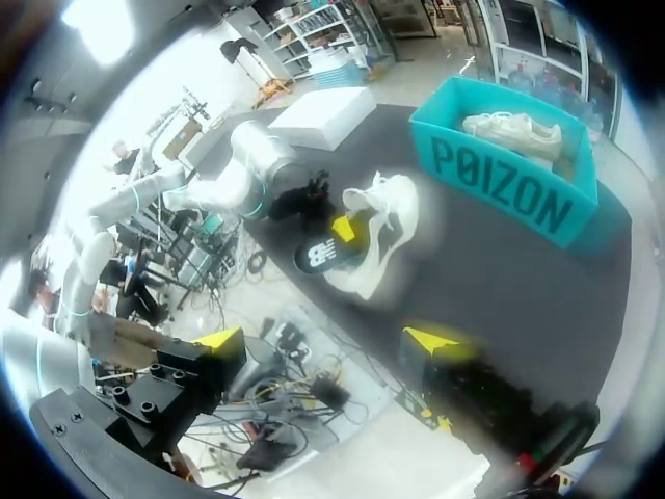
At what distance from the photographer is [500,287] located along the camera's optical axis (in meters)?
0.301

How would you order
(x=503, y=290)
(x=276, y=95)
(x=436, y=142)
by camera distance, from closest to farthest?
1. (x=503, y=290)
2. (x=436, y=142)
3. (x=276, y=95)

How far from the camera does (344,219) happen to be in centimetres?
35.8

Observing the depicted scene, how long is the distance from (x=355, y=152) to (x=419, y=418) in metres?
1.189

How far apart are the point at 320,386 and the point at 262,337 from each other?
23.96 inches

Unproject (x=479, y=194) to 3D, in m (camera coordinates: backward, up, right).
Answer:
(-0.372, 0.123, 0.329)

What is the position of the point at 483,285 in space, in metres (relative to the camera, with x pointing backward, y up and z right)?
(-0.319, -0.060, 0.287)

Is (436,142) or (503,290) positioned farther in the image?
(436,142)

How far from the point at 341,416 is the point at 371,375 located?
26.8 cm

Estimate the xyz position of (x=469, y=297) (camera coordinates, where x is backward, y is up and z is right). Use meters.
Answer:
(-0.326, -0.081, 0.257)

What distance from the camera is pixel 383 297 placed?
40.6cm

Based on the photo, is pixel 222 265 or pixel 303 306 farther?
pixel 222 265

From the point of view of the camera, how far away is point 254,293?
1638 millimetres

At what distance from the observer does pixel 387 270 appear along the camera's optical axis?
42.7 cm

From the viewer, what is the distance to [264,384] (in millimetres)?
1005

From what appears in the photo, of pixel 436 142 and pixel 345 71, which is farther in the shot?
pixel 345 71

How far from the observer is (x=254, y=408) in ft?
2.698

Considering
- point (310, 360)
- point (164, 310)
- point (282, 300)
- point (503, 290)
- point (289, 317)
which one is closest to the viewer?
point (503, 290)

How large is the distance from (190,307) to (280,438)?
1825mm

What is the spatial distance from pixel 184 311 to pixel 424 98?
356.2 cm

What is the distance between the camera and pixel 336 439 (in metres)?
0.784

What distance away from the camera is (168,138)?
10.351 feet

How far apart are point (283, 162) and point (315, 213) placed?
11.7 cm
